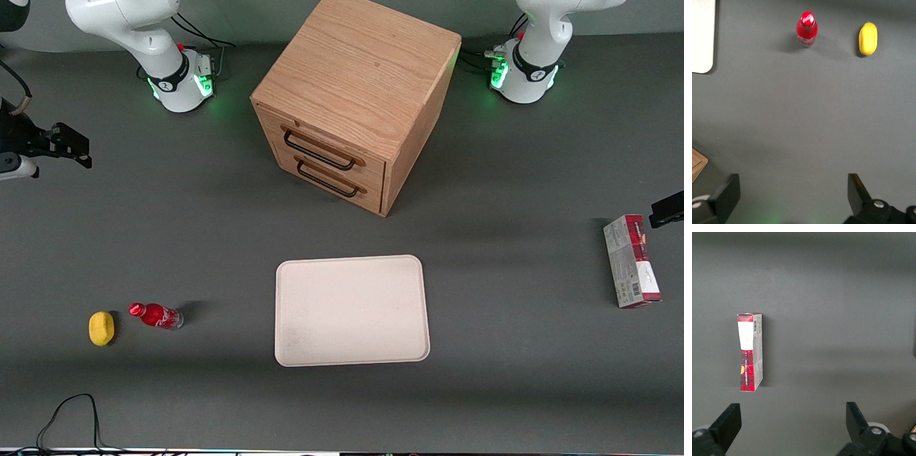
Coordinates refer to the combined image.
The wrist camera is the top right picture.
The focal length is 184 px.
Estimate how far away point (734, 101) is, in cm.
56.3
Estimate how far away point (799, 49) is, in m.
0.54
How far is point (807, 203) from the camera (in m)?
0.62
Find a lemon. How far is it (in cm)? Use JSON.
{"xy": [867, 38], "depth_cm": 49.3}
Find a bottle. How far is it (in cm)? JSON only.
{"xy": [806, 28], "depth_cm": 39.4}
